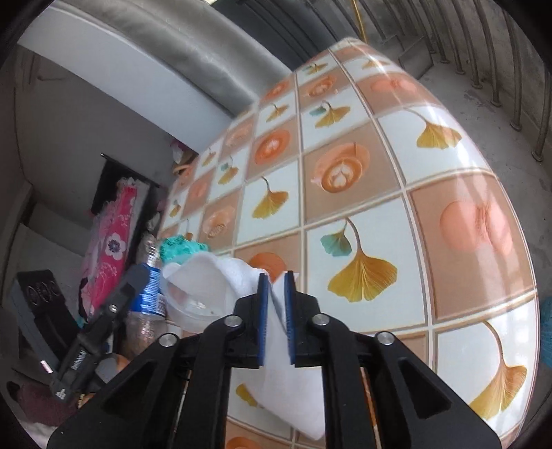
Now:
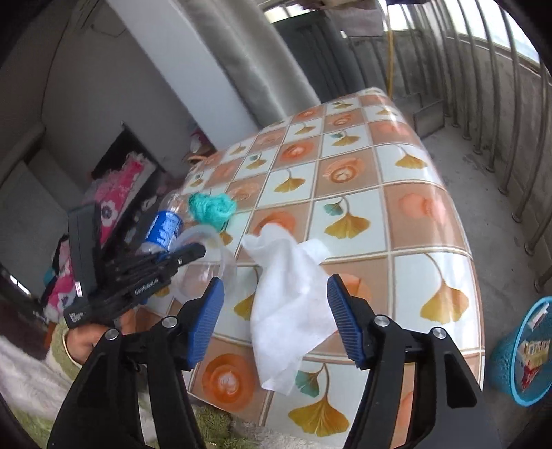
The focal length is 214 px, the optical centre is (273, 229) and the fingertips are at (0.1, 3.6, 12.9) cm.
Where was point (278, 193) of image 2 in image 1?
[258, 220]
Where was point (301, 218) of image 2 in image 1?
[292, 263]
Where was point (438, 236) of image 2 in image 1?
[500, 281]
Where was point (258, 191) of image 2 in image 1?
[234, 219]
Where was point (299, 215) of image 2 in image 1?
[289, 258]
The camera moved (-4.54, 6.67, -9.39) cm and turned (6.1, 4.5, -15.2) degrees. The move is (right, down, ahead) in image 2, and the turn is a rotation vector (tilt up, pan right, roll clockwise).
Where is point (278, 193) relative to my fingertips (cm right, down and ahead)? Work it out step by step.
In image 1: (258, 220)
Lens distortion: small
Corrected for the turn = (258, 220) rotated by (-6.1, -4.5, 15.2) degrees = (241, 237)
Shift in y = 237 - 193 = 44 px
Pixels from centre = 237 - 229 = 8 px
Depth = (focal length * move down - pixels from centre * move ahead) / shift = (214 * 6.67 - 8 * (-9.39)) / 44 = (1427.38 - (-75.12)) / 44 = 1502.5 / 44 = 34.1 cm
Right of the camera = (x - centre x) * depth / focal length = (278 - 273) * 34.1 / 214 = 0.8 cm
Down from the camera = (y - centre y) * depth / focal length = (193 - 229) * 34.1 / 214 = -5.7 cm
From the fingertips = (right, down, depth) - fingertips = (0.8, -5.7, 34.1) - (0.1, 3.6, 12.9) = (0.7, -9.3, 21.2) cm
Between the fingers? no
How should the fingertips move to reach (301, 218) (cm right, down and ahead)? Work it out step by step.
In image 1: (292, 263)
Lens distortion: small
Corrected for the turn = (292, 263) rotated by (-6.1, -4.5, 15.2) degrees = (263, 288)
Shift in y = 288 - 218 = 70 px
Pixels from centre = 288 - 229 = 59 px
Depth = (focal length * move down - pixels from centre * move ahead) / shift = (214 * 6.67 - 59 * (-9.39)) / 70 = (1427.38 - (-554.01)) / 70 = 1981.39 / 70 = 28.3 cm
Right of the camera = (x - centre x) * depth / focal length = (301 - 273) * 28.3 / 214 = 3.7 cm
Down from the camera = (y - centre y) * depth / focal length = (218 - 229) * 28.3 / 214 = -1.5 cm
From the fingertips = (right, down, depth) - fingertips = (3.7, -1.5, 28.3) - (0.1, 3.6, 12.9) = (3.6, -5.1, 15.4) cm
Between the fingers? no
